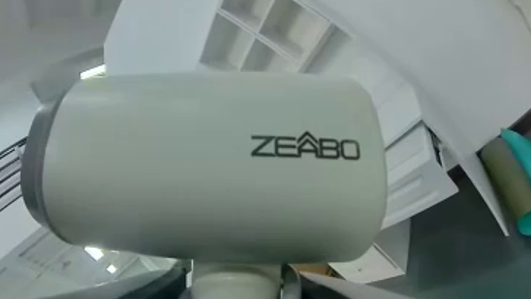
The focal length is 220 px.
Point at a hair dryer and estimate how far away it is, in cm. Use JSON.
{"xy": [204, 169], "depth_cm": 7.8}
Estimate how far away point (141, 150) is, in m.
0.08
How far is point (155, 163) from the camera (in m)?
0.08
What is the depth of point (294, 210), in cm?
7.9
